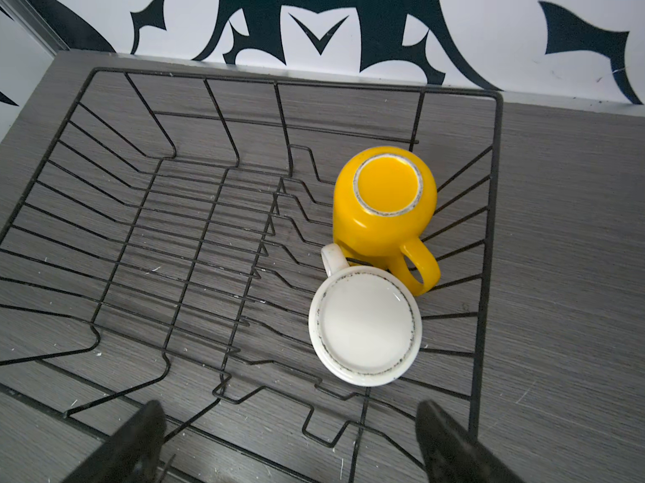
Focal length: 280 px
Operator: To grab the yellow mug at <386, 190>, should the operator jog the gripper to the right or left, as seen in the camera image?
Robot: right
Operator: If a level laser beam moves upward across the image from its bottom, which of the white mug at <364, 308> or the yellow mug at <386, 190> does it cross first?
Robot: the white mug
